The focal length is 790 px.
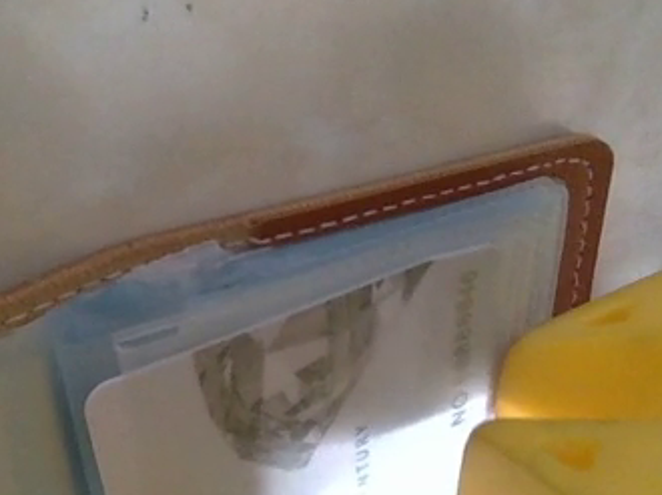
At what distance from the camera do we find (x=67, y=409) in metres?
0.082

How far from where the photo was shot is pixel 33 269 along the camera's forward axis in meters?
0.081

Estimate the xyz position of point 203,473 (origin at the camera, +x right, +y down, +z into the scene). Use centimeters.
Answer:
(-1.5, 2.6, 8.8)

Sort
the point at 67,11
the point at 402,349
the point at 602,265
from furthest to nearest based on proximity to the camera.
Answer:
the point at 602,265 > the point at 402,349 > the point at 67,11

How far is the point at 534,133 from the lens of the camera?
0.378 feet

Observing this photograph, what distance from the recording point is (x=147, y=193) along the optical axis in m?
0.085

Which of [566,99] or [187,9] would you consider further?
[566,99]

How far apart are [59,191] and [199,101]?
18mm

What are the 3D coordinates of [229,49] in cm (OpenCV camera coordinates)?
(-1.1, -2.1, 8.4)

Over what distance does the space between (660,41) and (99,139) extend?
0.281ft

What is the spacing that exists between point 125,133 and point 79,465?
0.037m

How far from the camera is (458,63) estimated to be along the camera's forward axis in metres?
0.102

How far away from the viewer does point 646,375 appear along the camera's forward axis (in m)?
0.104

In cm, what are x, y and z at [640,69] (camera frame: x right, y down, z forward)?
(4.5, -2.6, 12.3)

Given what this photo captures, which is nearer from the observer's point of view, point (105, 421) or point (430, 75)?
point (105, 421)

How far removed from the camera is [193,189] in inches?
3.46

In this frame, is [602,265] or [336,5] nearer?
[336,5]

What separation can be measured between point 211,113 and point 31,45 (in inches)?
0.82

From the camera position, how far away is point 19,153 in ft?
0.247

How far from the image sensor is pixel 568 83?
115mm

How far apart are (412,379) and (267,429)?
0.070 feet

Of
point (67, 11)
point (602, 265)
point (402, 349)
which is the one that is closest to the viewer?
point (67, 11)
